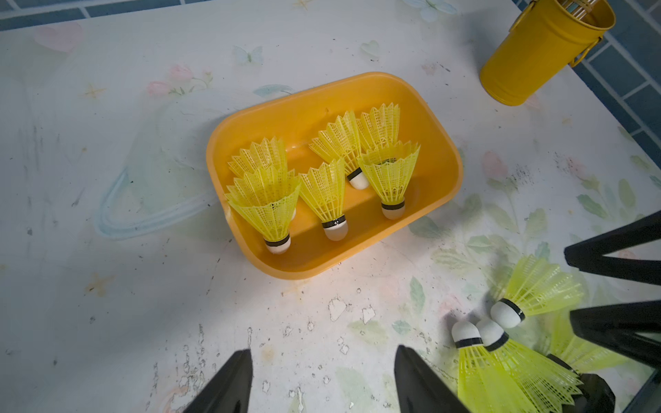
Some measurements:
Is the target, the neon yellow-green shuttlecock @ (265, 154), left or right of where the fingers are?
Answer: left
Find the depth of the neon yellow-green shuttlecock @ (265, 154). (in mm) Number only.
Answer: 229
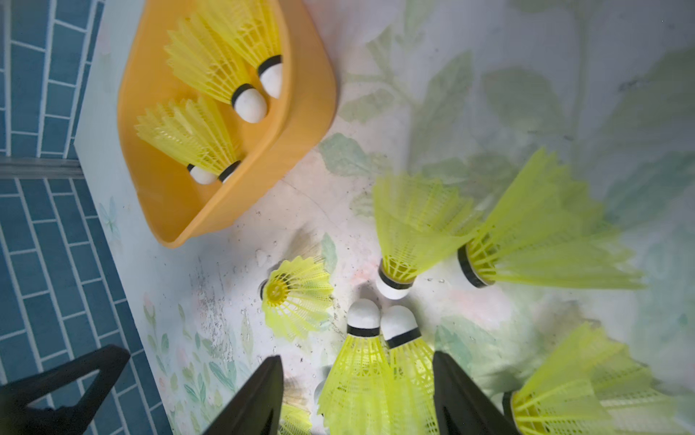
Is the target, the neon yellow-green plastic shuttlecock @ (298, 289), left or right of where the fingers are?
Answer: left
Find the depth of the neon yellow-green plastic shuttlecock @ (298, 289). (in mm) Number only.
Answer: 222
